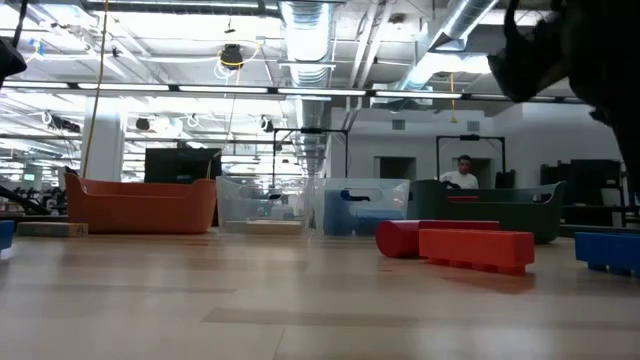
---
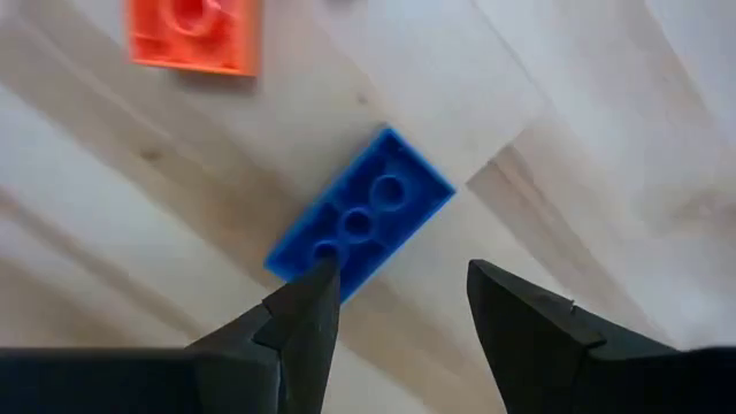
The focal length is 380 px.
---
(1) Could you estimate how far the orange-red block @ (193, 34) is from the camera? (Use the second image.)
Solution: ~10.7 cm
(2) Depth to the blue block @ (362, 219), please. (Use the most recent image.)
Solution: ~13.1 cm
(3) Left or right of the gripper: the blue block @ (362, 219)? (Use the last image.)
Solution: left
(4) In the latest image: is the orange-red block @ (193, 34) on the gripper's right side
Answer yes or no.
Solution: no
